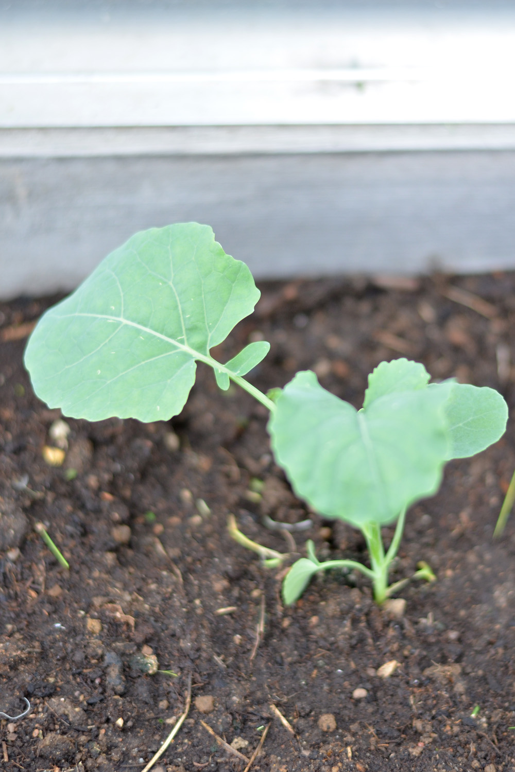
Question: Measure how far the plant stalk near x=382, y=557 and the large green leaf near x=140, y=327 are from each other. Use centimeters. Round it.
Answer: 10

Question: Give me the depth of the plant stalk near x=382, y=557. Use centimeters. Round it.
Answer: 26

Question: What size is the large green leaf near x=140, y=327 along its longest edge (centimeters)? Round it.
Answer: 7

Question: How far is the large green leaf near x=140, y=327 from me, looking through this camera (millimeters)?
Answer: 256

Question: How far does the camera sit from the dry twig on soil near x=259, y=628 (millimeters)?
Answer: 270

